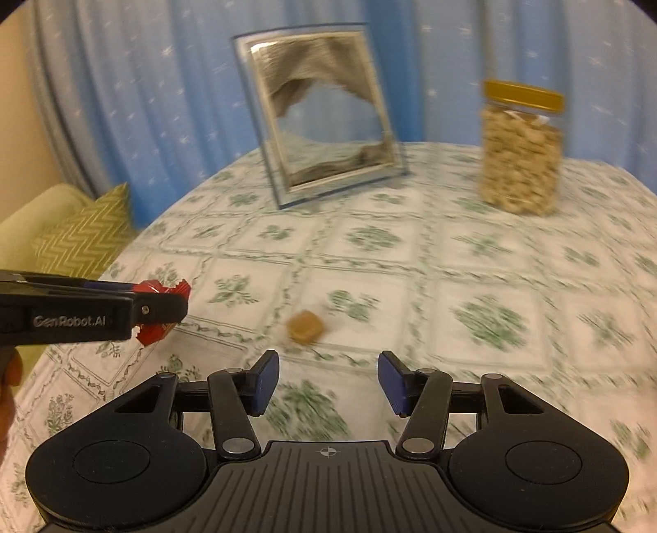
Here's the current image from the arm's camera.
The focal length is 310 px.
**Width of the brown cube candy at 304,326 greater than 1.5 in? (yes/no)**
no

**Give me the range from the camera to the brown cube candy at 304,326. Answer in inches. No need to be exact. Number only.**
8

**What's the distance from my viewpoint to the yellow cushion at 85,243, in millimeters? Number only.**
635

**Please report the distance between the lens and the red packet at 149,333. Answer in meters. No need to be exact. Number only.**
0.16

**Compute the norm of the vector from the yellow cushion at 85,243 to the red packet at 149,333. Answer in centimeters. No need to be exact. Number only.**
74

